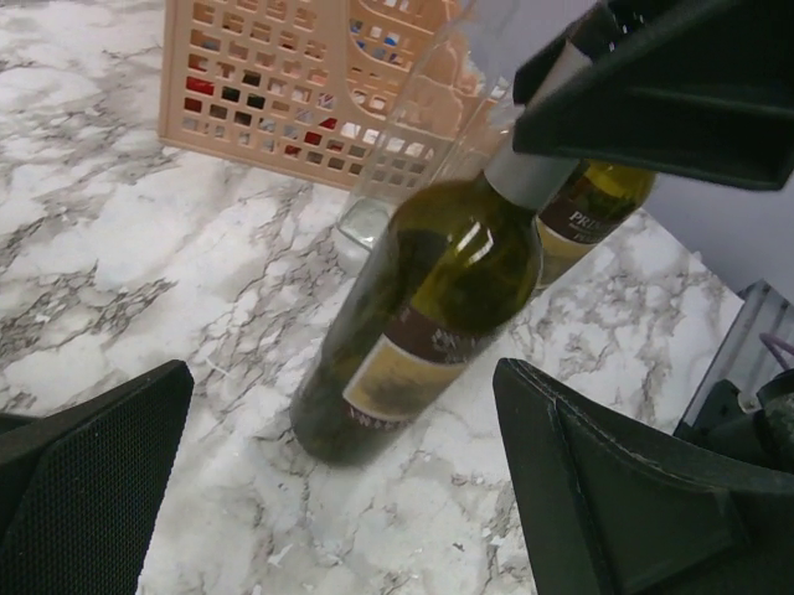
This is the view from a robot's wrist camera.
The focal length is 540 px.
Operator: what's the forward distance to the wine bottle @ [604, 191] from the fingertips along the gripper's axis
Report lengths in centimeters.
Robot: Something like 18.9 centimeters.
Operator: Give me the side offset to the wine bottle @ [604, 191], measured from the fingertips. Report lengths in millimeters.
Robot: 159 millimeters to the right, roughly.
